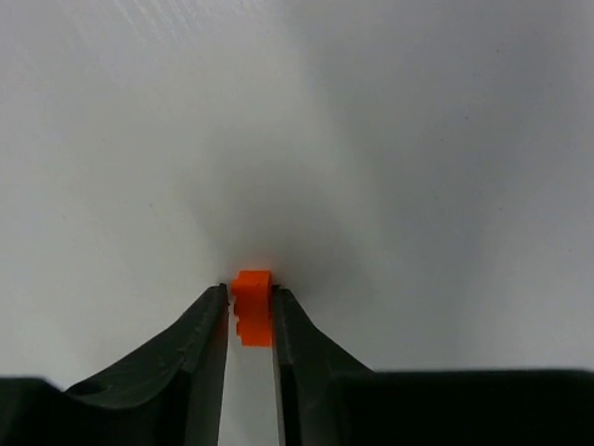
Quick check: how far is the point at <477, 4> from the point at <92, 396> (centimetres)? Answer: 11.0 centimetres
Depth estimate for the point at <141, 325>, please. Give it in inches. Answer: 6.2 inches
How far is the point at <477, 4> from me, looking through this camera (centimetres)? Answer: 11.0 centimetres
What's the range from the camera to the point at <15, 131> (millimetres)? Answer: 129 millimetres
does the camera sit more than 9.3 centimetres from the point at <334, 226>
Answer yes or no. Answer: yes
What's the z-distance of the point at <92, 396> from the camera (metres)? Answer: 0.067 metres
